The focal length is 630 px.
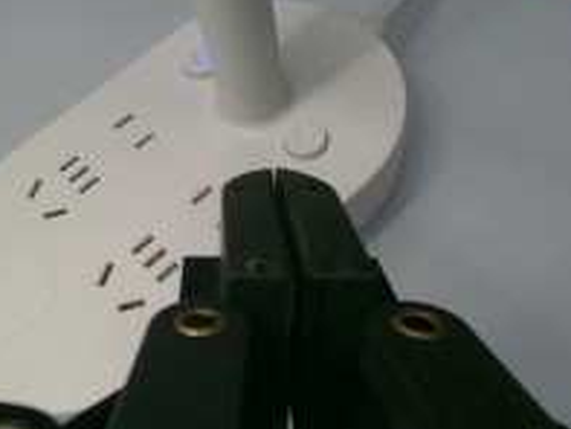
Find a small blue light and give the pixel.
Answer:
(198, 56)

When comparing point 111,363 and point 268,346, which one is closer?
point 268,346

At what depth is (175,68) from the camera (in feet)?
0.731

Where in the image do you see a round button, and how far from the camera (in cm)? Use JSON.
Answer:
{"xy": [305, 137], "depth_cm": 20.1}

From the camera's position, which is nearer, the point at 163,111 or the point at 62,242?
the point at 62,242

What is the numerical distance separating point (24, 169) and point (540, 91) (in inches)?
7.35

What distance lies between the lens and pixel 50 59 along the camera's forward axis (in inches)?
10.77

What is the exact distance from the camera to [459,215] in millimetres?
218

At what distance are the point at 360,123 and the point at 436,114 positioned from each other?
47mm

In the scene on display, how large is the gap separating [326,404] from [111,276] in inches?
4.62

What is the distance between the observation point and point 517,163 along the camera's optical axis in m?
0.225

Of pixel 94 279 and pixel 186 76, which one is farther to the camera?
pixel 186 76

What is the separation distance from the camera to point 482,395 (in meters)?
0.064

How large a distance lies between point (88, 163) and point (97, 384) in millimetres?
75

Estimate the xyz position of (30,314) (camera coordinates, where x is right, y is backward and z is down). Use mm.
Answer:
(-76, -182, 30)

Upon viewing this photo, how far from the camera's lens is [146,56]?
0.227 metres

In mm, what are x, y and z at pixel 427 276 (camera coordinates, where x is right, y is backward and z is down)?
(44, -210, 20)

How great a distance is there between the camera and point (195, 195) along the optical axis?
196mm

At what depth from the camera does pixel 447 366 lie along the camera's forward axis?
0.068m
